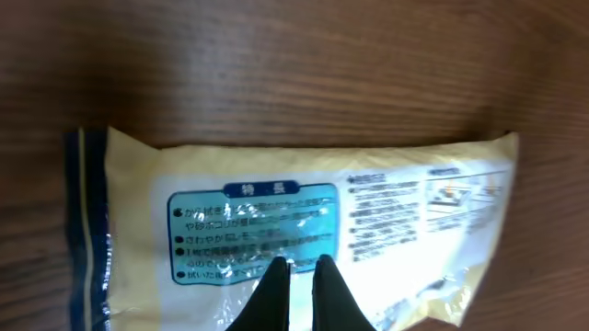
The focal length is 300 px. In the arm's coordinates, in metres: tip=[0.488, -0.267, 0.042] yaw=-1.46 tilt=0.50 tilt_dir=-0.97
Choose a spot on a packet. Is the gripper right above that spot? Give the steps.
Packet: pixel (217, 208)
Spot straight below the gripper: (263, 237)
Error right in the picture ≈ -0.017 m
Error up in the picture ≈ 0.013 m
Picture right, in the arm's axes = (cos(yaw), sin(yaw)) = (cos(-1.46), sin(-1.46)) = (0.111, -0.994)
Picture up, in the arm's axes = (-sin(yaw), cos(yaw)) = (0.994, 0.111)
Move = error right × picture right + error up × picture up = -0.017 × (0.111, -0.994) + 0.013 × (0.994, 0.111) = (0.011, 0.018) m
New position = tip + move = (0.488, -0.267) + (0.011, 0.018) = (0.499, -0.249) m
Distance to move = √(0.011² + 0.018²) = 0.021 m
Lined up (within 0.02 m)? 0.021 ≥ 0.02, so no
